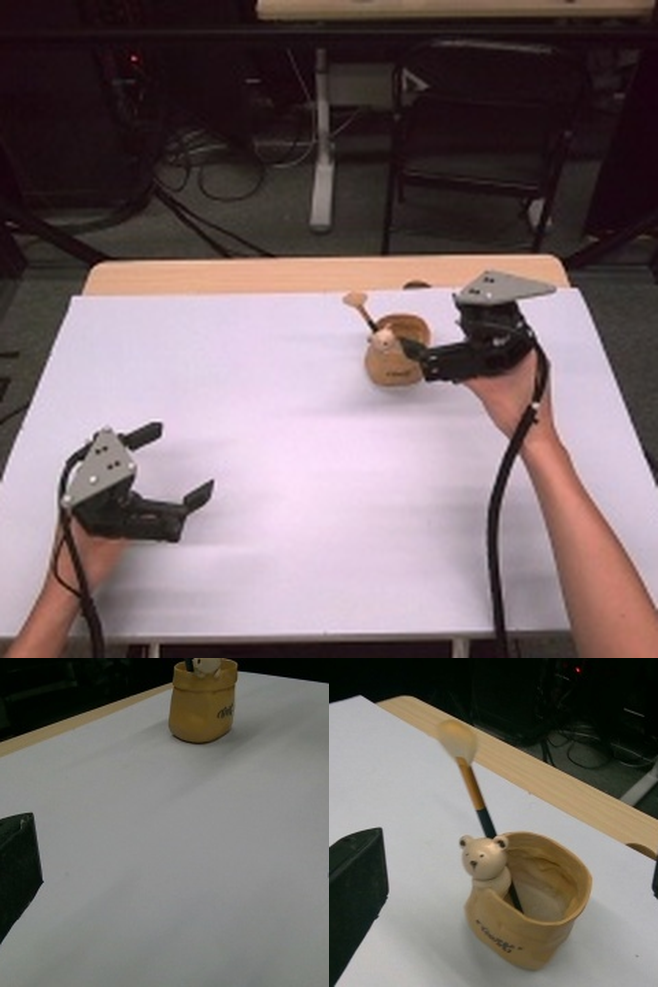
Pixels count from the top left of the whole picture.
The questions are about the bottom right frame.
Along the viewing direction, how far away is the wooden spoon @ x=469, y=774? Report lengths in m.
about 0.175 m
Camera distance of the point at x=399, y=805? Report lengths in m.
about 0.351 m
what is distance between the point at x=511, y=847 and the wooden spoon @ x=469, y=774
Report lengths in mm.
about 78 mm
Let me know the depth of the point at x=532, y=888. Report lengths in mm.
about 257 mm
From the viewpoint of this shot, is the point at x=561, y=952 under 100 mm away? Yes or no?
no
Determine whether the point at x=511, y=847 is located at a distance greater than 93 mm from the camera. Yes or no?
yes
